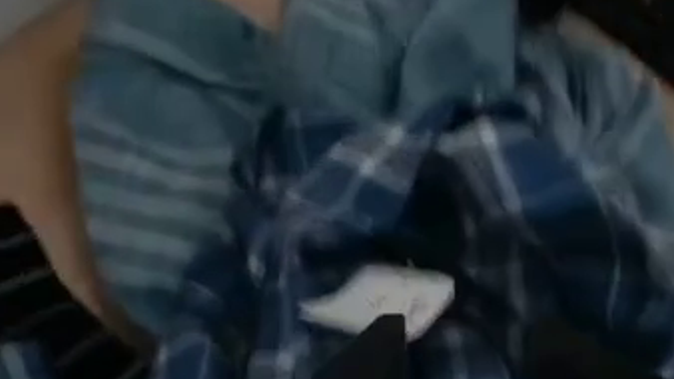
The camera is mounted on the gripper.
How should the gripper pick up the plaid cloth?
Pinch a fold and lift gently

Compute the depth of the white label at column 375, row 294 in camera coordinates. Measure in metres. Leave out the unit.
0.217

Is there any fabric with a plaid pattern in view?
Yes, there is plaid fabric in view.

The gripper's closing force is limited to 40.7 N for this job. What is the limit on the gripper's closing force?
40.7 N

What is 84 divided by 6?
14

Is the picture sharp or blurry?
The picture is blurry and rather dim.

